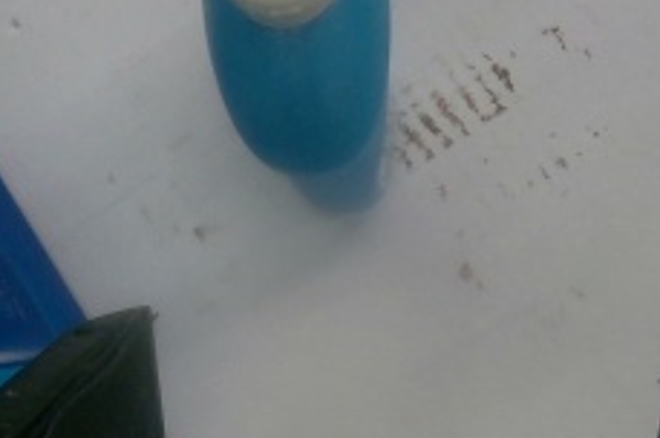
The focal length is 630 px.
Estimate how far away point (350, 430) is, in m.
0.340
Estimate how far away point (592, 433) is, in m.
0.331
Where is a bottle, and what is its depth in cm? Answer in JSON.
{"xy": [301, 61], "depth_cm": 16.1}
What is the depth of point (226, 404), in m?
0.344
